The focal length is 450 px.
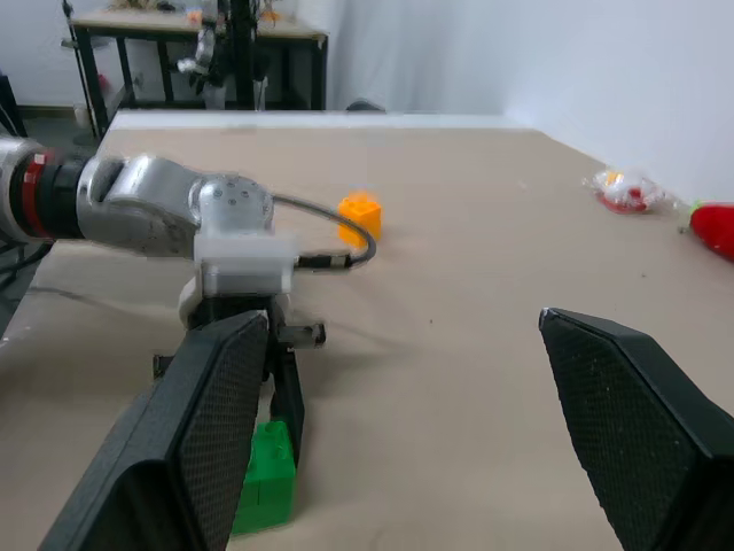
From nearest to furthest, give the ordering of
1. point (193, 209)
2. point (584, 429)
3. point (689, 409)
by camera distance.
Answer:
point (689, 409), point (584, 429), point (193, 209)

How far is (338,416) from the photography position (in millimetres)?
265

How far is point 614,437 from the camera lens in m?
0.07

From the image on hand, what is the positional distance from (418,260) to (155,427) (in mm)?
379

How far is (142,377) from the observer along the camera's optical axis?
28.1 cm

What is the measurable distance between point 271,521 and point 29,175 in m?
0.25

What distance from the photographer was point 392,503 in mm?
222

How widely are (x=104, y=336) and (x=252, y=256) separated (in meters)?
0.16

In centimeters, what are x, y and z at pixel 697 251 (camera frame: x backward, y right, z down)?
(-50.0, 37.5, -2.4)

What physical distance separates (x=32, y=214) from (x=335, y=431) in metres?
0.23

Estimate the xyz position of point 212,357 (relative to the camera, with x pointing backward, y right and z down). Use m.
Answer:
(-0.073, -0.024, 0.013)

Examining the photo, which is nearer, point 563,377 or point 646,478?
point 646,478

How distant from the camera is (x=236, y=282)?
22.4cm

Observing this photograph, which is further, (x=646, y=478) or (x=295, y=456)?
(x=295, y=456)

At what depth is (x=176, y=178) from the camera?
29.4cm

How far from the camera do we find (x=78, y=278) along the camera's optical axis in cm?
35.8

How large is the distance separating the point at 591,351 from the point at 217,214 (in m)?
0.24

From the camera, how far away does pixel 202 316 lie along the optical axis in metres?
0.25

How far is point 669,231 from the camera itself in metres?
0.54

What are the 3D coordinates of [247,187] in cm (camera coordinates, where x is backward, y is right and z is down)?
(-29.4, -7.4, -5.6)

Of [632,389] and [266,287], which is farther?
[266,287]

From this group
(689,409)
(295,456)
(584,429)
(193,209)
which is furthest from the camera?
(193,209)

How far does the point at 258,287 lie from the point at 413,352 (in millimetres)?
135
